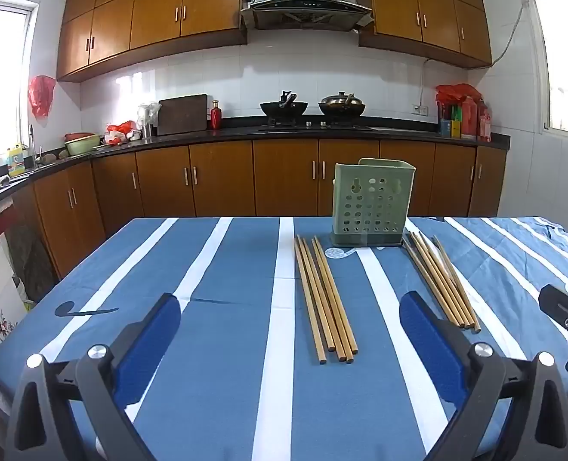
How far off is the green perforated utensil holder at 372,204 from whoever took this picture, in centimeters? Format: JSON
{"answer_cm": 41.6}
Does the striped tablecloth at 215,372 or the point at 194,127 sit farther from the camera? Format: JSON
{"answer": "point at 194,127"}
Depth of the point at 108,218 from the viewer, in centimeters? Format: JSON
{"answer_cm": 160.0}
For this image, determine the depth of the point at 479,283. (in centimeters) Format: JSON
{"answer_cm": 31.6}
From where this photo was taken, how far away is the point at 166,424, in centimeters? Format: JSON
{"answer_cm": 15.9}
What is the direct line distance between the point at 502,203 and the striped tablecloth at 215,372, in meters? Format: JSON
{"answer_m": 2.313}
